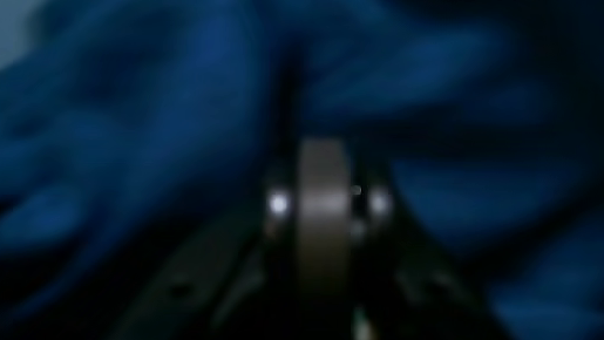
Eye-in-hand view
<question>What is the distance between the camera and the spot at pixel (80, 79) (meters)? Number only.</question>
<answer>0.153</answer>
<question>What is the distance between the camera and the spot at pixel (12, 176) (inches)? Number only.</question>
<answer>5.5</answer>
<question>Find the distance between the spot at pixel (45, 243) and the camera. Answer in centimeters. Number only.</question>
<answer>13.6</answer>
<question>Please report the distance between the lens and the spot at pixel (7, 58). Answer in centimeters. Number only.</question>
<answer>17.5</answer>
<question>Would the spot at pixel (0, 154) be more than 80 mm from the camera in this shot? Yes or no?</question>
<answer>Yes</answer>
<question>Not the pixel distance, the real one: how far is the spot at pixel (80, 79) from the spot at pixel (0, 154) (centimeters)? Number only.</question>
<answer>2.5</answer>
